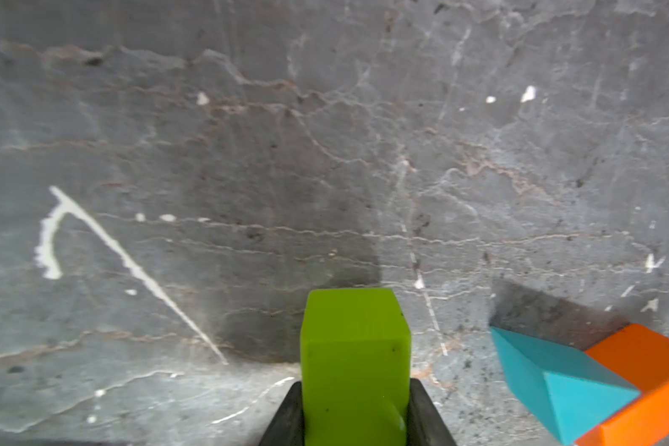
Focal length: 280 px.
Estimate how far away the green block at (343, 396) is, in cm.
7.7
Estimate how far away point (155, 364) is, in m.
0.095
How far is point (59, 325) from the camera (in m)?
0.085
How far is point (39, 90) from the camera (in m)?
0.072
